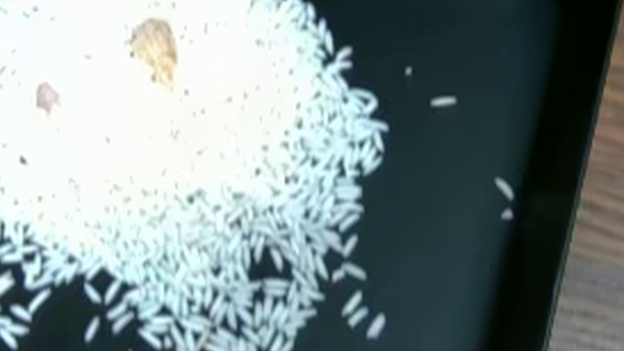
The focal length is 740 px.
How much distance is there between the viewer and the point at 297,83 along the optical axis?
8.10 inches

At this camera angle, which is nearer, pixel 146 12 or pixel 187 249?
pixel 187 249

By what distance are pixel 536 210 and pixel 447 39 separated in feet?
0.183

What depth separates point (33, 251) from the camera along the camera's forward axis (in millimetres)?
194

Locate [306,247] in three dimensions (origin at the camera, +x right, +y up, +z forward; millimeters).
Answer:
(-1, -18, 186)

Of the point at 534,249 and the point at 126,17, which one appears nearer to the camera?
the point at 534,249

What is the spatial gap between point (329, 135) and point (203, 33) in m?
0.048

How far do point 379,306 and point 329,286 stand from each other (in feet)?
0.044

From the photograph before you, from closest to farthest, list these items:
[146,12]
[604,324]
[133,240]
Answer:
1. [604,324]
2. [133,240]
3. [146,12]

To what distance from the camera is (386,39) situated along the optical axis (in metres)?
0.210

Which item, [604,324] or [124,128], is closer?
[604,324]

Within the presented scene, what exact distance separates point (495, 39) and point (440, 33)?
0.050 ft

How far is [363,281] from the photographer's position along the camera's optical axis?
18.0 cm

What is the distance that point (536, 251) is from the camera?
0.176 m

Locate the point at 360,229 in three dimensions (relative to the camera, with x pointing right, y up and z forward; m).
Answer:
(0.013, -0.014, 0.186)

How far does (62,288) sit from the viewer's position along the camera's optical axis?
189 millimetres

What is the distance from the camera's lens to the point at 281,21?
0.215 m

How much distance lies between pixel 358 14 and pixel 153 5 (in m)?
0.059

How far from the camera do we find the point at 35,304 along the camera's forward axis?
188 millimetres

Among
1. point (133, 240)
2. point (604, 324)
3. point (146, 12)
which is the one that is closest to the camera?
point (604, 324)

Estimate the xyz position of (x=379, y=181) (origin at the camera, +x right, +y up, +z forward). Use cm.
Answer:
(1.8, -0.2, 19.1)

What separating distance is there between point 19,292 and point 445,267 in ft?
0.352

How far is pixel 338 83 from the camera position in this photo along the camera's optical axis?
8.07 inches
